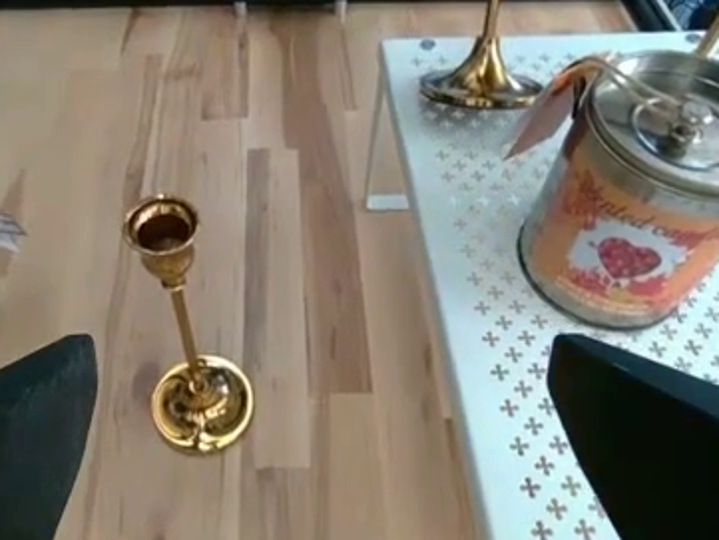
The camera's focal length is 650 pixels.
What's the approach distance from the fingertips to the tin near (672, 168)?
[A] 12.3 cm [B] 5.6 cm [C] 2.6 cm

A

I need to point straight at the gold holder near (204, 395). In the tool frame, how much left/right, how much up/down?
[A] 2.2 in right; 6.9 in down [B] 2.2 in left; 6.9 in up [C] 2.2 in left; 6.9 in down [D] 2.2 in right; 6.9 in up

C

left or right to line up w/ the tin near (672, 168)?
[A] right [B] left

A

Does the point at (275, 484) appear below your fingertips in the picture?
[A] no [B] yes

B

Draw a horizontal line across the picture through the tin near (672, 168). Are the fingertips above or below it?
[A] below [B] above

A

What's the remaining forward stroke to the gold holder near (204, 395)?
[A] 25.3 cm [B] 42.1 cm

A

